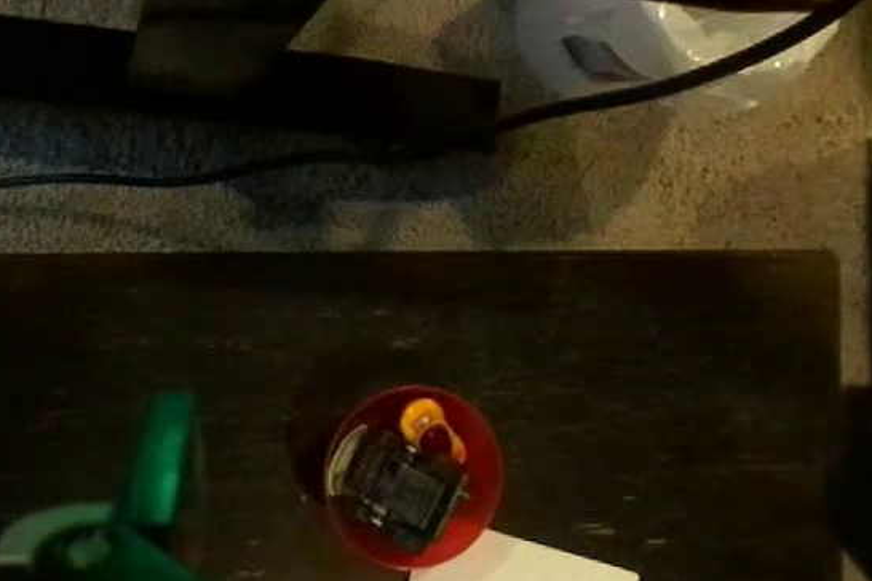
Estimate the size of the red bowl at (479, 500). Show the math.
Physical span ~ 12.3 cm
Opposite edges: (340, 534), (481, 415)
Apparent span = sqrt((481 - 340)**2 + (534 - 415)**2) = 185 px
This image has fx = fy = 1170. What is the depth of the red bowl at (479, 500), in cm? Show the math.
Distance from the camera = focal length * physical span / apparent span = 1170 * 12.3 / 185 = 77.8 cm
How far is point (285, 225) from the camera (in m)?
1.211
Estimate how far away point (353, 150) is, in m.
1.198
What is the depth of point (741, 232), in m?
1.257
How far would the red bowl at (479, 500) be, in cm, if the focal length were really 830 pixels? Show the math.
Distance from the camera = focal length * physical span / apparent span = 830 * 12.3 / 185 = 55.2 cm
